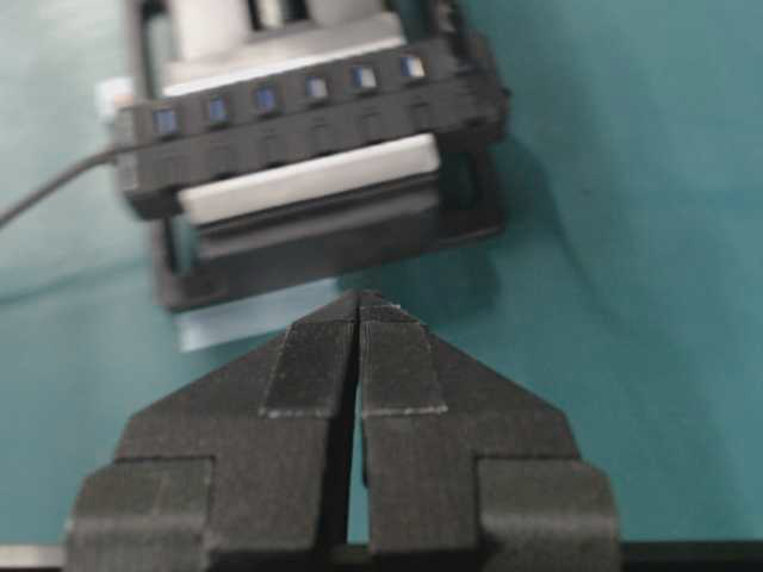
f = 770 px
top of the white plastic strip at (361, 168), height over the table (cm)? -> It reaches 5.6 cm.
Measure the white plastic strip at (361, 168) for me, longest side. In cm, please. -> I make the white plastic strip at (361, 168) about 10.3 cm.
